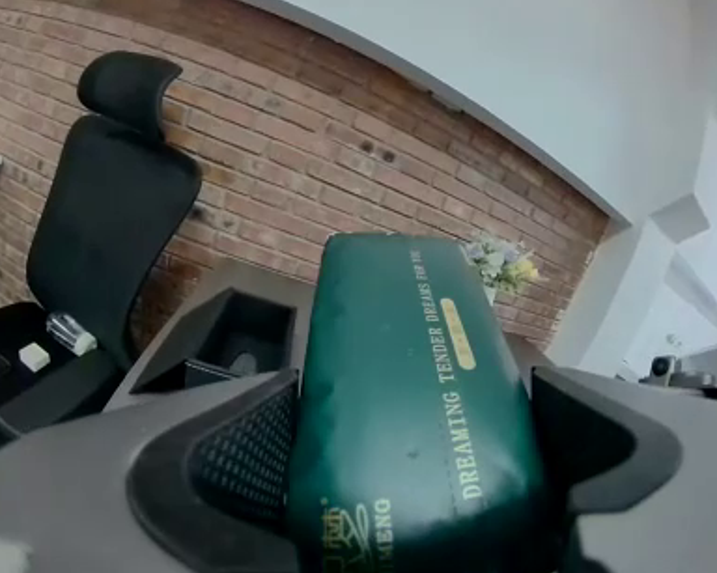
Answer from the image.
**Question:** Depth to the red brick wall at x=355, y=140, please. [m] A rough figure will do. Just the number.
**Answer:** 0.72

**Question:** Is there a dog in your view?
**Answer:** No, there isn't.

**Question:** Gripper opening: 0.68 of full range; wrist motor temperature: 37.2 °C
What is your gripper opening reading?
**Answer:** My gripper opening reads 0.68 of its full range.

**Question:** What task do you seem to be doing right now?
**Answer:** I seem to be gripping a green package with gold lettering, probably to pick it up or move it.

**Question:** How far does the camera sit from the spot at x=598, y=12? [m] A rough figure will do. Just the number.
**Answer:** 0.46

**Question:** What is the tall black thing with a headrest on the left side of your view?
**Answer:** It is a black office chair.

